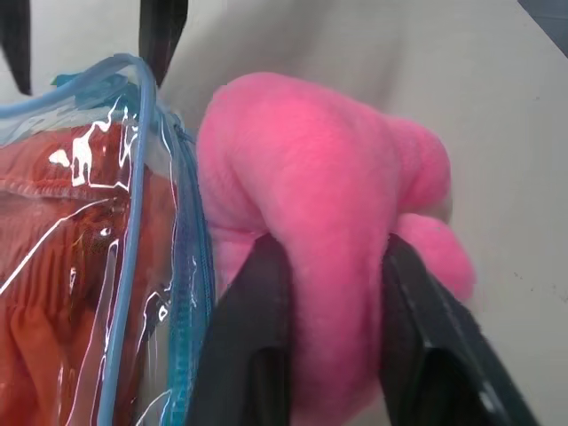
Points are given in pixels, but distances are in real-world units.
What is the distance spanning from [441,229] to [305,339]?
6.6 cm

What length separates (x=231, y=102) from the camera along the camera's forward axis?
0.09 metres

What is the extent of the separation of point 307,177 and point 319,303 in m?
0.03

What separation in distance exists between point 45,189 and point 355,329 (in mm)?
119

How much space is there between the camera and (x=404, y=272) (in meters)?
0.07

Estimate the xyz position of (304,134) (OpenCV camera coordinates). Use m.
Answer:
(0.005, -0.018, 0.077)

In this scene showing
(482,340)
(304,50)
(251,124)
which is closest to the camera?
(482,340)

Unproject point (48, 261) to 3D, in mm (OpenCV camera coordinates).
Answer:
(-73, 15, 107)

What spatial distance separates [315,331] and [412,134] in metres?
0.09

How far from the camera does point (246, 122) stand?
0.279 feet

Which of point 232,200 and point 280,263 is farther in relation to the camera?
point 232,200

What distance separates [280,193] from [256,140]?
1.6 centimetres

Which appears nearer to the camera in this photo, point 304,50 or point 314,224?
point 314,224

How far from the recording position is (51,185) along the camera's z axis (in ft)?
0.41

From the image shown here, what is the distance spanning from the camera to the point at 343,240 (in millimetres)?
69

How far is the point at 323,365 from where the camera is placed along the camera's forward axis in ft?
0.22

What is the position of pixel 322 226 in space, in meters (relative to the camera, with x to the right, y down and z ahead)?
(0.008, 0.002, 0.069)

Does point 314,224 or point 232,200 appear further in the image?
point 232,200

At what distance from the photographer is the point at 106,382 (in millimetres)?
85

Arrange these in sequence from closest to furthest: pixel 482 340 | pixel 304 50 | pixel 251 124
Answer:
pixel 482 340
pixel 251 124
pixel 304 50

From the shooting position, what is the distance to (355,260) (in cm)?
6.9

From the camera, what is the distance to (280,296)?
0.06 meters
